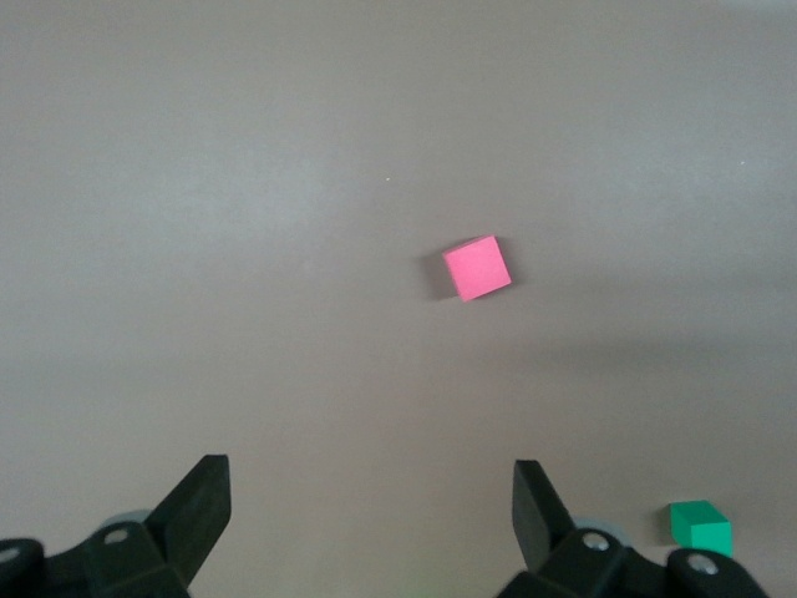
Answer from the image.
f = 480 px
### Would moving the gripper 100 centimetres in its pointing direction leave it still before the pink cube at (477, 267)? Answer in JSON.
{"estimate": false}

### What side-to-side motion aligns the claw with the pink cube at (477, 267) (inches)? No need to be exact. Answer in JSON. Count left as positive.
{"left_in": -4}

